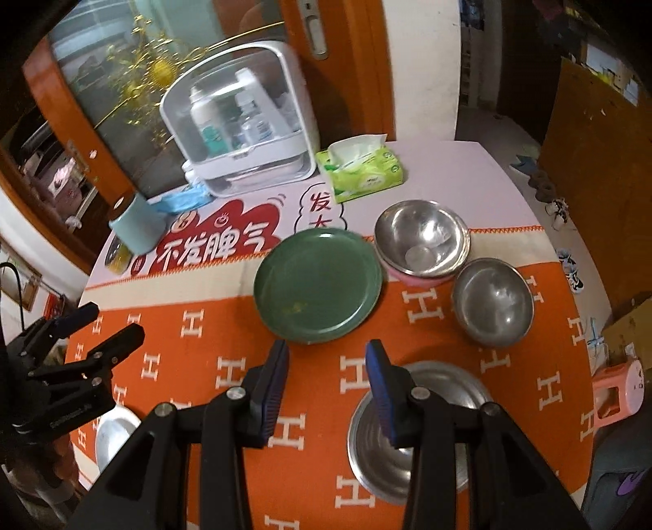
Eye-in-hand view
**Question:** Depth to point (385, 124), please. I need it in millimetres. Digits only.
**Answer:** 481

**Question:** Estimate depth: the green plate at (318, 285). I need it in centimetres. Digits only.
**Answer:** 34.7

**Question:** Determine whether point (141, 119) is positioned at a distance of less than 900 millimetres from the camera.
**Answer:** yep

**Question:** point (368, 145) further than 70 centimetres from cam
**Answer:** nope

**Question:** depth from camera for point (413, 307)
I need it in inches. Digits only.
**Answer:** 12.2

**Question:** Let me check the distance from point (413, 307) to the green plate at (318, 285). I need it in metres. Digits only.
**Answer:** 0.133

